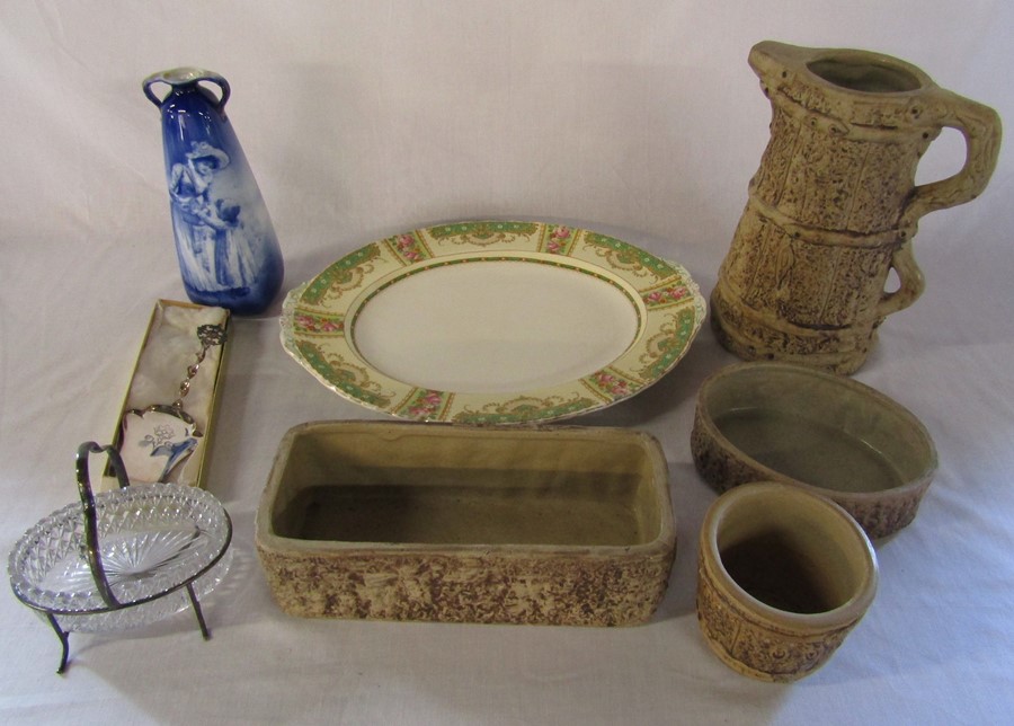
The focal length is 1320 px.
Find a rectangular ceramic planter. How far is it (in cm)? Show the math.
Position in the image: (469, 523)
Edges: (259, 520), (672, 527)
Size in the image = √((672 − 259)² + (527 − 520)²) = 413 px
Actual size ≈ 28.5 cm
Depth = focal length × actual size / size in the image = 1320 × 28.5 / 413 = 91.1 cm
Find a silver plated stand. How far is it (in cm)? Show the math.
Position in the image: (130, 559)
Edges: (12, 586), (231, 523)
Size in the image = √((231 − 12)² + (586 − 523)²) = 228 px
Actual size ≈ 15.3 cm
Depth = focal length × actual size / size in the image = 1320 × 15.3 / 228 = 88.6 cm
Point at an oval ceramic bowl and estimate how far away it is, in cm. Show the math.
Position in the image: (815, 440)
Edges: (697, 404), (932, 478)
Size in the image = √((932 − 697)² + (478 − 404)²) = 246 px
Actual size ≈ 18.2 cm
Depth = focal length × actual size / size in the image = 1320 × 18.2 / 246 = 97.7 cm
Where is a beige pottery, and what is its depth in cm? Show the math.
Position in the image: (838, 203)
Edges: (775, 359), (897, 59)
Size in the image = √((897 − 775)² + (359 − 59)²) = 324 px
Actual size ≈ 24.0 cm
Depth = focal length × actual size / size in the image = 1320 × 24.0 / 324 = 97.8 cm
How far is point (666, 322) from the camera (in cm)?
106.3
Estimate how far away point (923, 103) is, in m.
0.916
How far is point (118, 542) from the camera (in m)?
0.908
